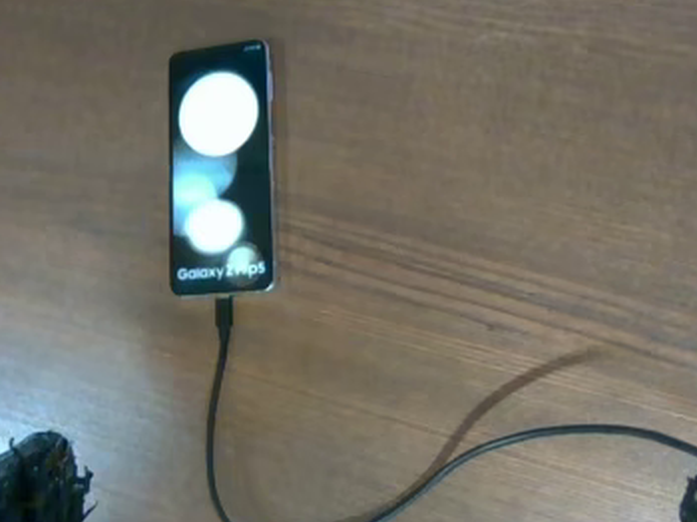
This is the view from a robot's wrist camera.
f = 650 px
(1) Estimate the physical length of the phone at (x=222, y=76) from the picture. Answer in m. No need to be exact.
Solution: 0.16
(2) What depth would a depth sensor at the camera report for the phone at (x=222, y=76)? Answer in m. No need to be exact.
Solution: 0.42
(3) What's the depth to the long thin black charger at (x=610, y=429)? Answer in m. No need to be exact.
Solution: 0.35
